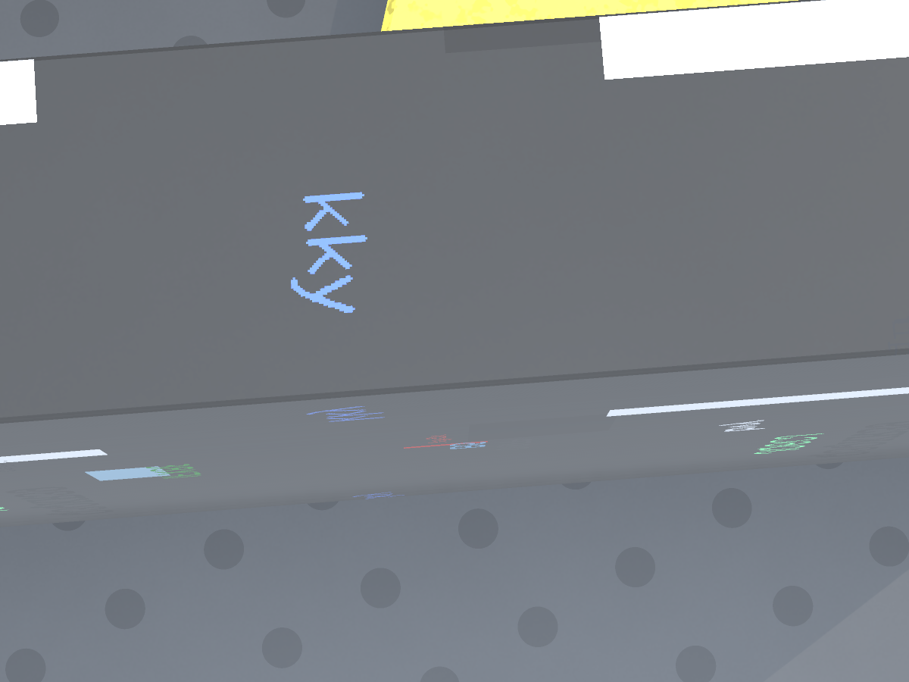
Relative to the camera, the spot at (x=359, y=251) sits at a depth of 34.2 cm.
Straight-line distance, the spot at (x=273, y=32) to the spot at (x=723, y=148): 22.2 cm.
In terms of distance to the camera, between the spot at (x=372, y=293) and the spot at (x=423, y=4) the larger belongs to the spot at (x=423, y=4).
